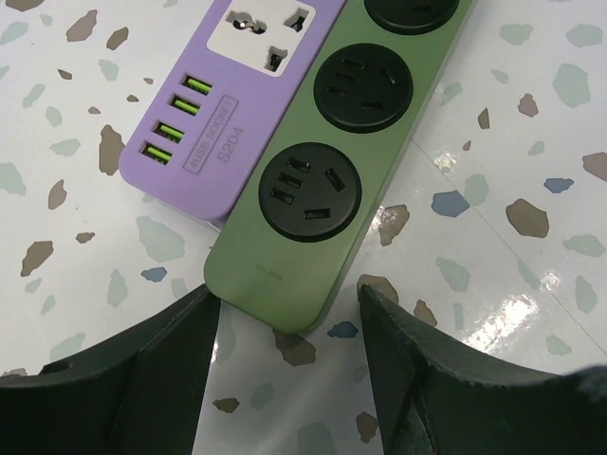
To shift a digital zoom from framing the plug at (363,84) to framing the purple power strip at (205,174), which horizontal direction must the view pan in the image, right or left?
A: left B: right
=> A
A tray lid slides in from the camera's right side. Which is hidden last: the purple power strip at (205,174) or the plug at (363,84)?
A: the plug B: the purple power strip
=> B
